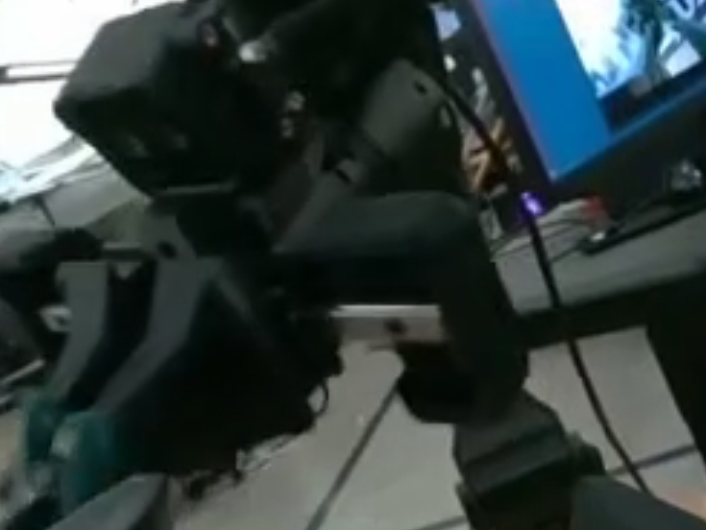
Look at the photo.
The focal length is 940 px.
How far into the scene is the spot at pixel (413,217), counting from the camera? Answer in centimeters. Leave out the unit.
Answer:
22.6
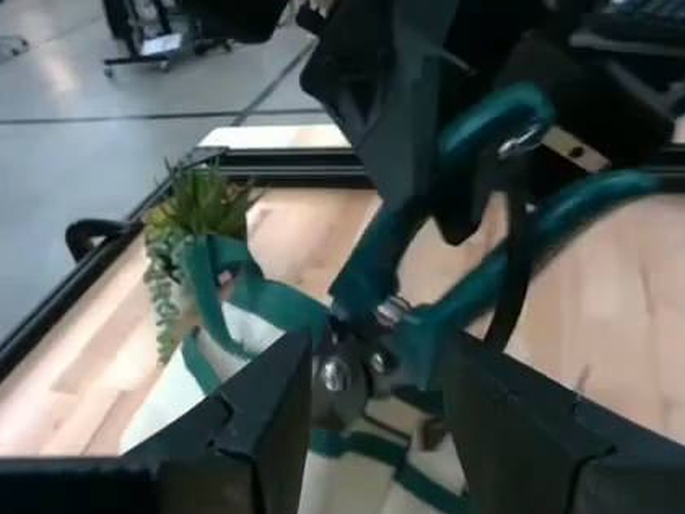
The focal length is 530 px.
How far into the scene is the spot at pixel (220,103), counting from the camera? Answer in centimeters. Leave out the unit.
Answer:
324.7
